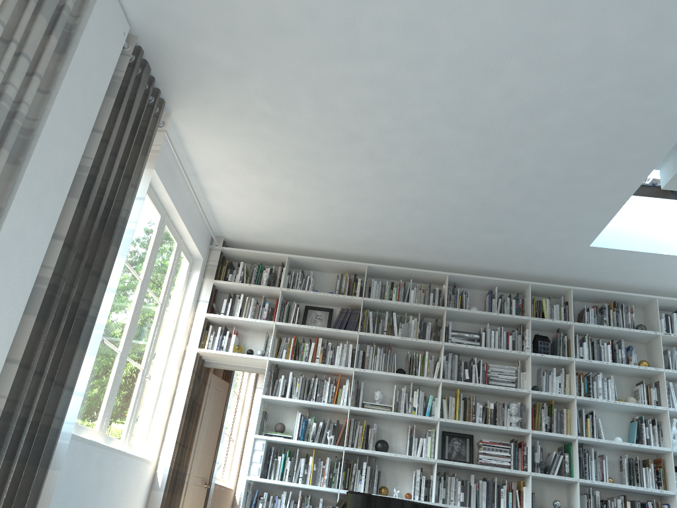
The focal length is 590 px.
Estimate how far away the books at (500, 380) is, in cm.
578.6
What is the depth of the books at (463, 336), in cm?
598.0
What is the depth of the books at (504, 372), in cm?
581.8
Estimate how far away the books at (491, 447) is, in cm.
552.3
